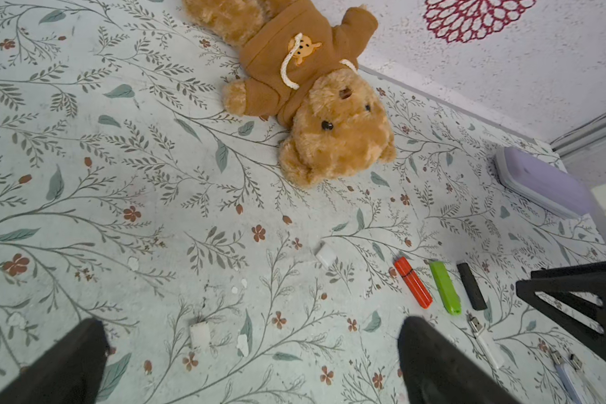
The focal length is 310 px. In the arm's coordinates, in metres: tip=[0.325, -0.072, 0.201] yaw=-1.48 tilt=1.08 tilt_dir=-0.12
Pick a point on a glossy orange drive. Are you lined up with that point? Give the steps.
Glossy orange drive: pixel (402, 264)
Where the gripper would land if lowered vertically: (169, 358)
Error right in the picture: about 0.257 m
Error up in the picture: about 0.090 m
Picture right, in the arm's axes = (cos(yaw), sin(yaw)) = (cos(-1.48), sin(-1.48)) = (0.091, -0.996)
Picture up, in the arm's axes = (-sin(yaw), cos(yaw)) = (0.996, 0.091)
Move = error right * picture right + error up * picture up = 0.257 * (0.091, -0.996) + 0.090 * (0.996, 0.091) = (0.113, -0.248) m
New position = tip + move = (0.325, -0.072) + (0.113, -0.248) = (0.438, -0.320) m
Length of the move = sqrt(0.113^2 + (-0.248)^2) = 0.273 m
Lined up (within 0.02 m)? 0.273 >= 0.02, so no
